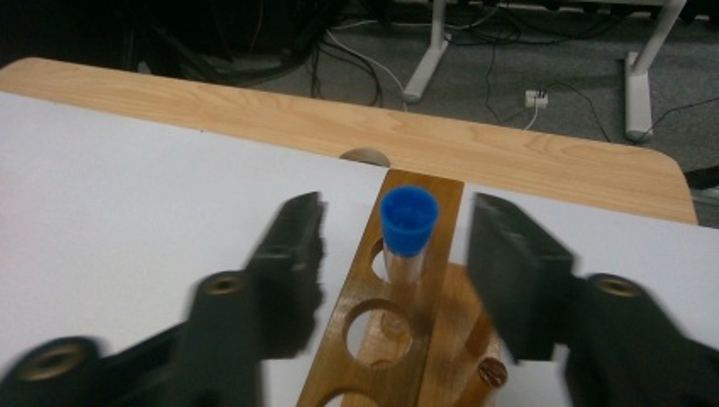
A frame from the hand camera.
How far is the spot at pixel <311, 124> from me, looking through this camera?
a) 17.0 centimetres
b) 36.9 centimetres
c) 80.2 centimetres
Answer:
b
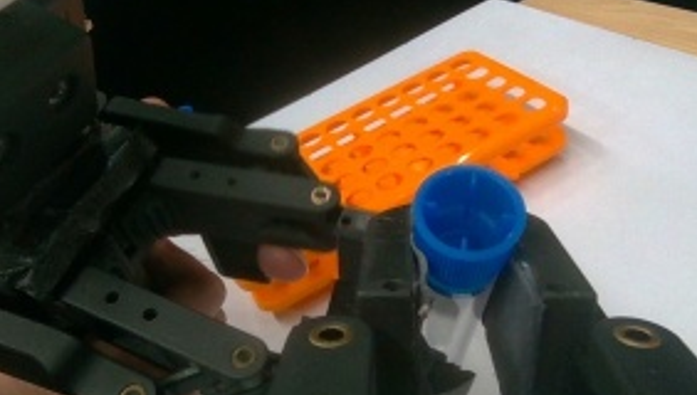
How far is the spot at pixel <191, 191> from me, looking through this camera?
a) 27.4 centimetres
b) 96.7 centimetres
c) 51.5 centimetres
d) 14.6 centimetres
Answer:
d
